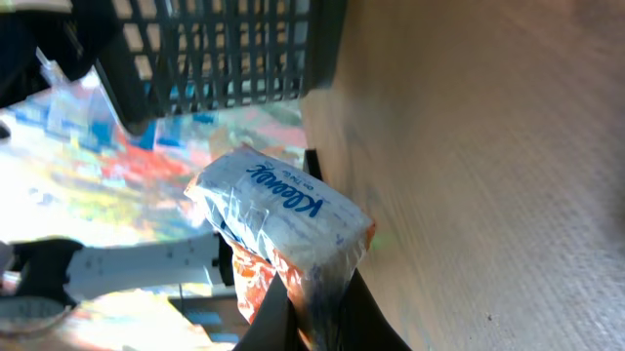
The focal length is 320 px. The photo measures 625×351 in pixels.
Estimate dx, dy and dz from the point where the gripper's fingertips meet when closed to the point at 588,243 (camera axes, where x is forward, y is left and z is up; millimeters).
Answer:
(14, -97, 11)

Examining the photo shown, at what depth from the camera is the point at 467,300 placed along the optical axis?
0.580 feet

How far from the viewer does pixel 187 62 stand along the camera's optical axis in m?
0.366

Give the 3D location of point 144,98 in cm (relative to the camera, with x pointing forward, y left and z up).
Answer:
(39.0, 20.5, 9.3)

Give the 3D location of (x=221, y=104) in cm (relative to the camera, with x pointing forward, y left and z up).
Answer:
(42.5, 11.9, 9.3)

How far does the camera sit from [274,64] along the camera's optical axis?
395mm

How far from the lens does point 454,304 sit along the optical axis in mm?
190

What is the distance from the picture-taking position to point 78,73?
0.953ft

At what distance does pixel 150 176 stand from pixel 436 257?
127.9cm

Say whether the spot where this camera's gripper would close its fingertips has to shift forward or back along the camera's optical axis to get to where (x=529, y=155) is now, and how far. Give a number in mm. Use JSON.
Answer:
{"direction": "forward", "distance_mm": 36}

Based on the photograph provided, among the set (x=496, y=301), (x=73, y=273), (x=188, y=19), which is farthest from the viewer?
(x=73, y=273)

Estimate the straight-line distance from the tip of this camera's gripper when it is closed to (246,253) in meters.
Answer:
0.022

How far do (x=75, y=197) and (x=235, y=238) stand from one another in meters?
1.464

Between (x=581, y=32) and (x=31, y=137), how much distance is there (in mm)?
1365

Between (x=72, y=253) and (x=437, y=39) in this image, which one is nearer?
(x=437, y=39)

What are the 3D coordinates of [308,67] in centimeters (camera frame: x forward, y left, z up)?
(41.1, 0.2, 13.9)

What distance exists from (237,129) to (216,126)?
0.077 meters

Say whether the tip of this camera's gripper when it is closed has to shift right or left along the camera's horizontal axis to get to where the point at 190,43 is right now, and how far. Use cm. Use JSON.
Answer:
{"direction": "left", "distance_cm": 13.0}

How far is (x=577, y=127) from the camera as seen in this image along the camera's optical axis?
11.0cm

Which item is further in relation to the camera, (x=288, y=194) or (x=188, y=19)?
(x=188, y=19)

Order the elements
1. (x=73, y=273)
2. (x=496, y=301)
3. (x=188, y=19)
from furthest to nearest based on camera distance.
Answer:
(x=73, y=273) > (x=188, y=19) > (x=496, y=301)

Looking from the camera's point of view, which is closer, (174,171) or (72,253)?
(72,253)

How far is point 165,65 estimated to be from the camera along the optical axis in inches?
14.25

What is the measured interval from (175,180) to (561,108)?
4.441ft

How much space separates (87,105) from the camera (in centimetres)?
99.7

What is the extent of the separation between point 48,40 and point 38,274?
1.037ft

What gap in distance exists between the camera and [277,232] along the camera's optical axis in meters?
0.078
